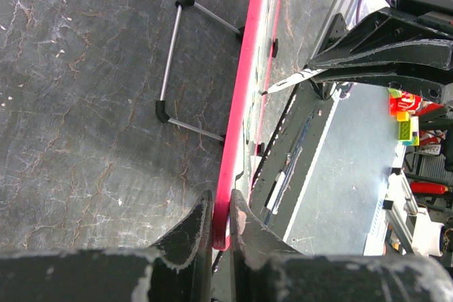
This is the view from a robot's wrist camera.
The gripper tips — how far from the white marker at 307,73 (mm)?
201

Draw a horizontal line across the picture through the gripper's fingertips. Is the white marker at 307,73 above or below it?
above

